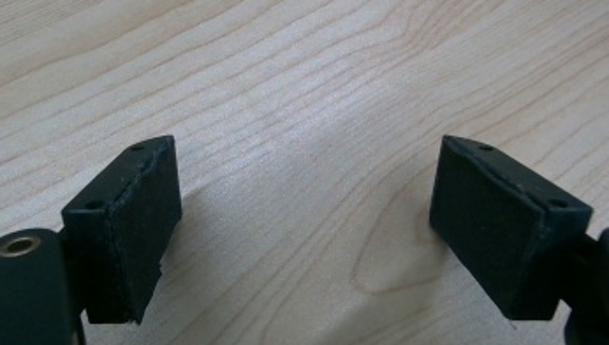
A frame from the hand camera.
How far into the scene is the surface at (379,122), counting from the camera, in centimetres? No need to be exact.
roughly 12 cm
Please identify which of the surface at (268,333) and the surface at (132,2) is nearest the camera.
the surface at (268,333)
How far off is the surface at (319,254) from whoever took this picture, in centimetres? No need to be exact.
roughly 10 cm
I'd like the distance from the camera to the surface at (506,34). Give it in centimetres. No need to be exact.
roughly 14 cm
Is the surface at (145,120) nearer than 5 cm to the camera or not? True or false?
false
is the surface at (544,71) closer than 5.8 cm to the camera
True or false?
false
